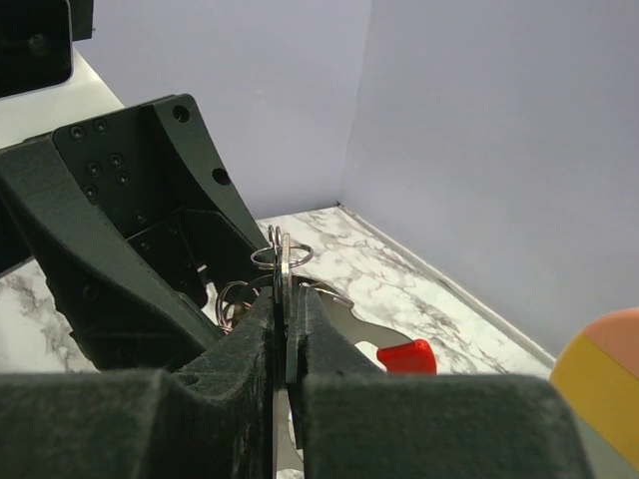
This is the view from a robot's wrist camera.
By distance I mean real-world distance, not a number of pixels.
How far from point 350,26 is point 339,81?
Answer:
The straight-line distance between point 339,81 and point 350,26 is 10.7 cm.
What's the camera depth reading for point 617,433?
Answer:
Along the camera's viewing axis, point 617,433 is 43.0 cm out.
What's the depth of point 339,81 in this frame?
Answer:
Point 339,81 is at a depth of 91.8 cm.
distance from camera to point 350,26?
Answer:
Seen from the camera, point 350,26 lies at a depth of 86.5 cm.
Can you tell how far point 86,250 is from the camera?
Answer:
In this image, the depth of point 86,250 is roughly 14.7 cm.
What's the camera's distance to point 268,213?
Answer:
From where the picture was taken, point 268,213 is about 98.3 cm away.
